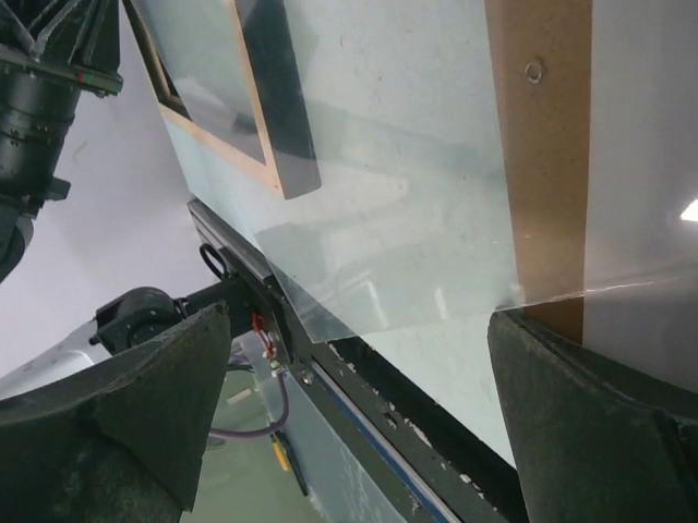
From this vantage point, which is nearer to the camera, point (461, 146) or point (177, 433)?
point (177, 433)

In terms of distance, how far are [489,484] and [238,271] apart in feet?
1.19

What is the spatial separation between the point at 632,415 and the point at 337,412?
33.6 cm

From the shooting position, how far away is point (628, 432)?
0.07 metres

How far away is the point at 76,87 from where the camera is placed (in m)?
0.35

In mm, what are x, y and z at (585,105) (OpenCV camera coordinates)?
(47, -31, 92)

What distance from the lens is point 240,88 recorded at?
288 millimetres

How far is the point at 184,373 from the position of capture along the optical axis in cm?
11.2

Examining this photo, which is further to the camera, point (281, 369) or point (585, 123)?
point (281, 369)

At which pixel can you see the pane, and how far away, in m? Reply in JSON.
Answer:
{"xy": [388, 240], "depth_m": 0.196}

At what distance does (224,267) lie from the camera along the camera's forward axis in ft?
1.87

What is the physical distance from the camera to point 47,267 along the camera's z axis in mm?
699

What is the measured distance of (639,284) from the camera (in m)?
0.10

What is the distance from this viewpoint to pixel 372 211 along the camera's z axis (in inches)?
7.82

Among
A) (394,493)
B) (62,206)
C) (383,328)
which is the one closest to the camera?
(383,328)

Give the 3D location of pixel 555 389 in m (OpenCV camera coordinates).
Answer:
(0.044, 0.027, 0.098)

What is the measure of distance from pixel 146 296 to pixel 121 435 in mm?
421

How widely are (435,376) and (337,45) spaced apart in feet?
0.47
